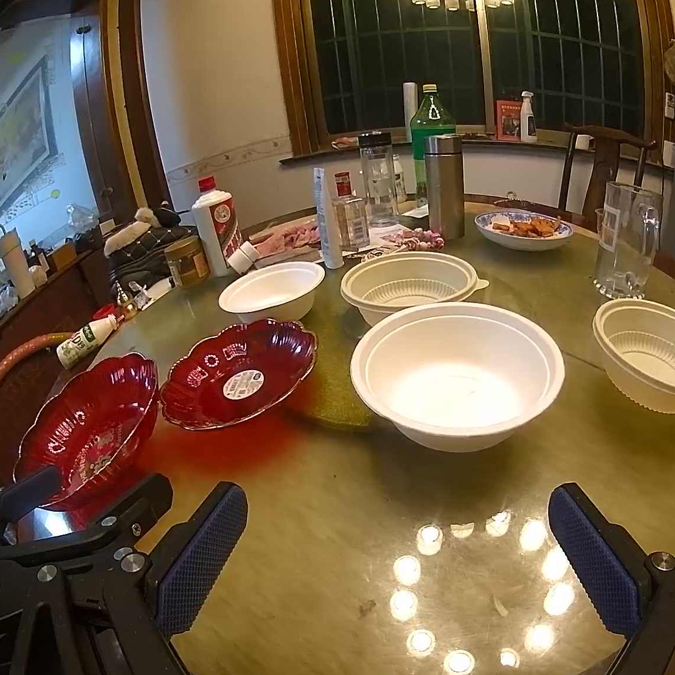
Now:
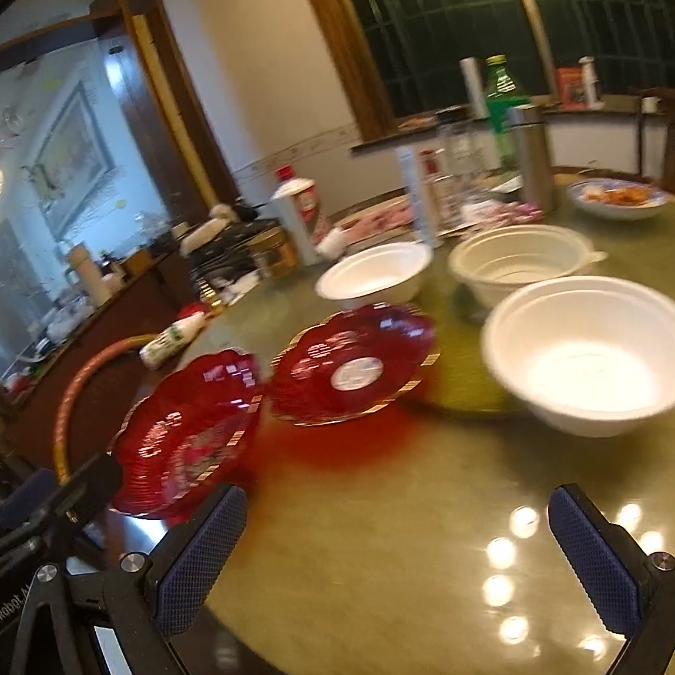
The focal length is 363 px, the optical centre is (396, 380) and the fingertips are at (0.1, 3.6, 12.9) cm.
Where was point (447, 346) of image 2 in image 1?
[330, 363]
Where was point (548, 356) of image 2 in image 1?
[417, 376]
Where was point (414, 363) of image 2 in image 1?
[292, 378]
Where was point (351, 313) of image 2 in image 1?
[244, 327]
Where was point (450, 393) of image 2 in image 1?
[325, 407]
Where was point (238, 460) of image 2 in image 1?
[132, 459]
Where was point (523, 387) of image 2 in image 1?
[381, 404]
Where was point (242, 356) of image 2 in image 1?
[144, 362]
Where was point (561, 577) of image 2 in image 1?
[433, 581]
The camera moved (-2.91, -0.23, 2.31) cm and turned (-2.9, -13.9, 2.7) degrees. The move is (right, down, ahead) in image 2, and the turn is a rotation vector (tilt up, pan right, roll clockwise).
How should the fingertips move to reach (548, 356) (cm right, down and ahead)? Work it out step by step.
Match in image 1: (417, 376)
Lens distortion: too large to triangulate
Depth by eye ~ 26.7 cm
Right of the camera ~ 11.9 cm
Down from the camera ~ -1.8 cm
Offset = (right, down, depth) - fingertips = (11.9, -1.8, 26.7) - (0.1, 3.6, 12.9) = (11.8, -5.4, 13.8) cm
Would the fingertips close on that exact spot? no
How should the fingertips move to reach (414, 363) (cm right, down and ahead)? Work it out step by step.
Match in image 1: (292, 378)
Lens distortion: too large to triangulate
Depth by eye ~ 29.5 cm
Right of the camera = (x - centre x) * depth / focal length = (414 - 396) * 29.5 / 363 = 1.5 cm
Down from the camera = (y - centre y) * depth / focal length = (363 - 380) * 29.5 / 363 = -1.4 cm
Offset = (right, down, depth) - fingertips = (1.5, -1.4, 29.5) - (0.1, 3.6, 12.9) = (1.4, -5.0, 16.6) cm
Would the fingertips close on that exact spot? no
